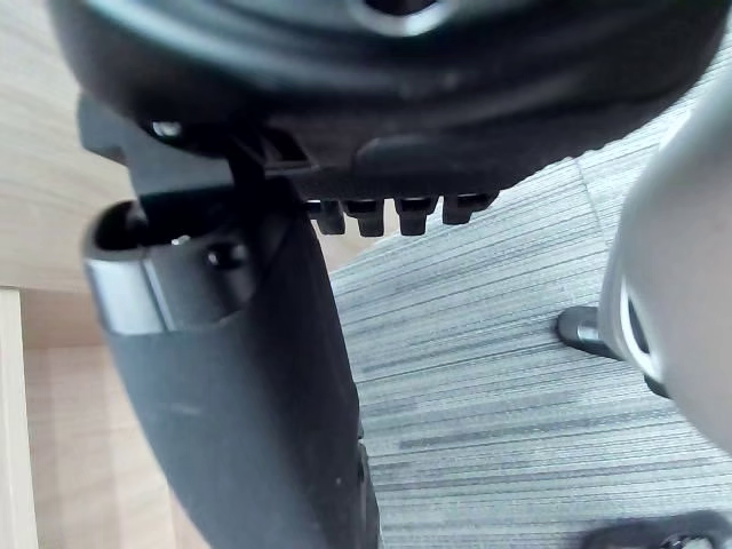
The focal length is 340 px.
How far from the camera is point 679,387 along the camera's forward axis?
0.17m

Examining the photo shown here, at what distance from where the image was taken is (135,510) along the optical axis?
2.245ft

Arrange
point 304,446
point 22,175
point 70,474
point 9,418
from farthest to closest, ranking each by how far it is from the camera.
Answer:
point 70,474, point 9,418, point 22,175, point 304,446

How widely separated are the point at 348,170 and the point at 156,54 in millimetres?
33

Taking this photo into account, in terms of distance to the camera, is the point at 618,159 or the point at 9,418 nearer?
the point at 9,418

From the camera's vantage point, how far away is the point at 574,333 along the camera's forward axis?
50.6 centimetres

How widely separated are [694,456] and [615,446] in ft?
0.31

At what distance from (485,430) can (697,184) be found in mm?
523

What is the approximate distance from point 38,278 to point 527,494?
707 mm

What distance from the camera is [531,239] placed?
0.57 metres

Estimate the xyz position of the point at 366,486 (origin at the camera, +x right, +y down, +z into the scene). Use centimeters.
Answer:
(-0.2, 5.8, 9.5)

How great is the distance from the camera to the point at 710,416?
0.16 metres

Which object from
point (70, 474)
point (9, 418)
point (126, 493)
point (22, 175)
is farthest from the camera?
point (126, 493)

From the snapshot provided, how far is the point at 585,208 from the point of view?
1.798 ft

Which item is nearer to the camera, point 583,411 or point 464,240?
point 583,411

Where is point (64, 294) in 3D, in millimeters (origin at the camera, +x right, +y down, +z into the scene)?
(-370, 19, 407)

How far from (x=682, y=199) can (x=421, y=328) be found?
0.51m

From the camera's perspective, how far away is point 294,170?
62mm

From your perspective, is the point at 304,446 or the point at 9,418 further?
the point at 9,418

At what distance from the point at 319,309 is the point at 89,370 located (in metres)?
0.85

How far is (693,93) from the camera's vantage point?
50.8cm

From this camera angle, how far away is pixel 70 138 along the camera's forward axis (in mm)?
233

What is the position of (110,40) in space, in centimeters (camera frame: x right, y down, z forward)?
(-2.8, -2.5, 3.6)
